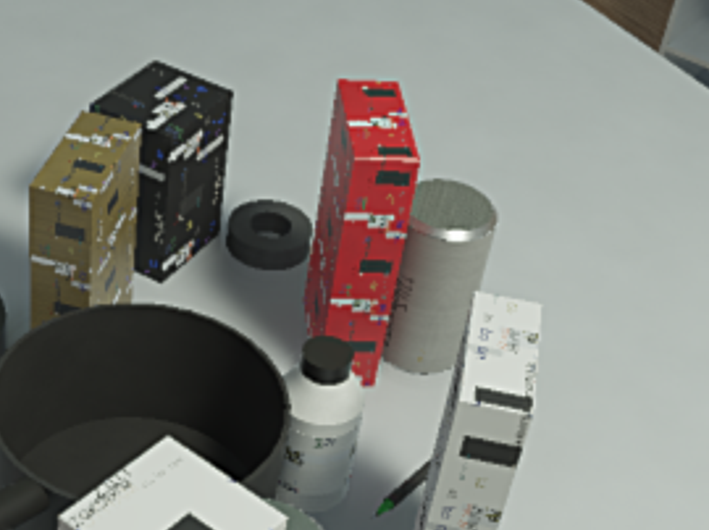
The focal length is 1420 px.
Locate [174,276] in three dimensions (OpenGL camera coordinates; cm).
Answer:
(-13.1, -0.8, -102.5)

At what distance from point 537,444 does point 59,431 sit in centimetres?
31.1

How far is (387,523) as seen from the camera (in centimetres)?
86.3

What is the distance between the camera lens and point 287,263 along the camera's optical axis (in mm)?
1047

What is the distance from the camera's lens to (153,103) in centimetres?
97.0

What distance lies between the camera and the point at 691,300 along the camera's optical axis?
1.089 m

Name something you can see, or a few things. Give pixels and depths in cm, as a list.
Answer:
- can [437, 276]: 92.1 cm
- pot [77, 436]: 87.7 cm

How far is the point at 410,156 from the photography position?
0.851m

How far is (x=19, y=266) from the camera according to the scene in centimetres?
100.9

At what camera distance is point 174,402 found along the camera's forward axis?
0.889m

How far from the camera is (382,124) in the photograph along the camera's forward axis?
0.875 metres

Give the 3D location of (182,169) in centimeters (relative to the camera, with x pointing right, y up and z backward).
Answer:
(-11.8, 6.6, -97.3)
